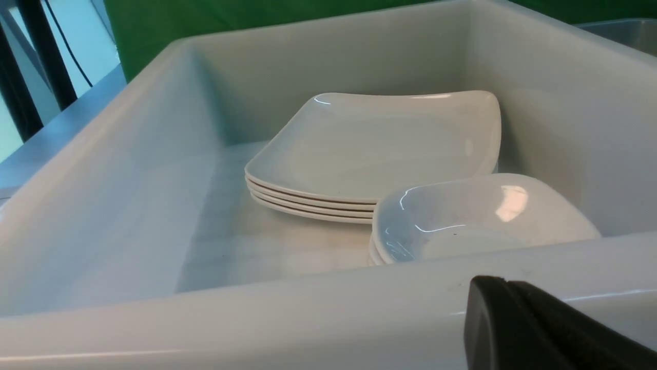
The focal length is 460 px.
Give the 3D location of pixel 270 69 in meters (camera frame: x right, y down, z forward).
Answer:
(-0.075, -0.153, 0.587)

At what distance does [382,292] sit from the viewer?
6.01 inches

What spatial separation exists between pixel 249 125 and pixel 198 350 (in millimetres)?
502

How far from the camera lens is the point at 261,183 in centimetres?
42.4

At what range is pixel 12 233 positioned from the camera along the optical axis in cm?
23.5

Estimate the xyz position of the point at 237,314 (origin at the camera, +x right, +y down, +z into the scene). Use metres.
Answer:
(-0.031, 0.041, 0.153)

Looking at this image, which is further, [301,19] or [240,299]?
[301,19]

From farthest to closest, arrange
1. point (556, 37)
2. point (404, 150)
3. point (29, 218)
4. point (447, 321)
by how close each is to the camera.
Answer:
point (404, 150)
point (556, 37)
point (29, 218)
point (447, 321)

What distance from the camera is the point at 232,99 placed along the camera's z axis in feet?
1.978

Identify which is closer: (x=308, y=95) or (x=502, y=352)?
(x=502, y=352)

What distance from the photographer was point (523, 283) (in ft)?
0.360

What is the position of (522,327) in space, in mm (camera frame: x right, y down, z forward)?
(37, 26, 89)

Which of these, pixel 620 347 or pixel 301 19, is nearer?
pixel 620 347

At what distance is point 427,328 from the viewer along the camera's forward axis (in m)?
0.140

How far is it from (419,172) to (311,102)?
0.658 feet

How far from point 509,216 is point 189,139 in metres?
0.343

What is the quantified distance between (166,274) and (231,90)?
0.288 meters

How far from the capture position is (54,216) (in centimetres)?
26.8

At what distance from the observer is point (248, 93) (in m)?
0.600

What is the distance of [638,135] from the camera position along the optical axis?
301mm

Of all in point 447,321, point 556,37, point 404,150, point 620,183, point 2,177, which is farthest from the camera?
point 2,177

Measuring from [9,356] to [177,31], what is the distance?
1.695 feet

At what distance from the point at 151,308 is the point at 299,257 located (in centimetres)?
24.3
